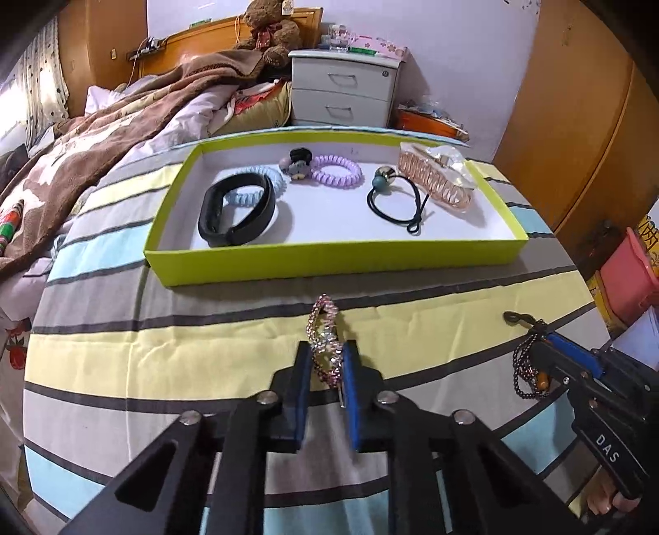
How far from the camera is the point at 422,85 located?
91.5 cm

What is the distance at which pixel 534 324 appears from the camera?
0.146 meters

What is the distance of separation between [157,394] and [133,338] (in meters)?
0.041

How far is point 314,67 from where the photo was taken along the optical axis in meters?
0.667

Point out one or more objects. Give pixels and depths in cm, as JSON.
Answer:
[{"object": "lime-green tray", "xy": [330, 257], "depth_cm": 14.1}, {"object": "pink rhinestone hair clip", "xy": [325, 348], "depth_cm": 12.4}]

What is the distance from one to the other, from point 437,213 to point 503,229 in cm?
6.4

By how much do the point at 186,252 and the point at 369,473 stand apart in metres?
0.145

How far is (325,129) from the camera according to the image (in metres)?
0.290

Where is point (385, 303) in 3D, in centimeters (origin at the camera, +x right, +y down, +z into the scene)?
(3.6, 1.3, 15.1)

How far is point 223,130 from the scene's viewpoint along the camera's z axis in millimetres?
607

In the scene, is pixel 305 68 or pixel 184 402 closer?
pixel 184 402

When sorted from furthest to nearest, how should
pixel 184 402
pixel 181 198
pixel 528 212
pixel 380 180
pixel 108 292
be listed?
pixel 528 212, pixel 380 180, pixel 181 198, pixel 108 292, pixel 184 402

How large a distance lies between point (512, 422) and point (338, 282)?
147 millimetres

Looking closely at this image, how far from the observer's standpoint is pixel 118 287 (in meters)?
0.140

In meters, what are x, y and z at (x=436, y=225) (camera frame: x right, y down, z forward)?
(0.093, -0.048, 0.195)

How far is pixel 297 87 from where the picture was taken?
0.751 metres

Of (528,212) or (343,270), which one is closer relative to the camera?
(343,270)

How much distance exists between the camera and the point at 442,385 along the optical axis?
123mm
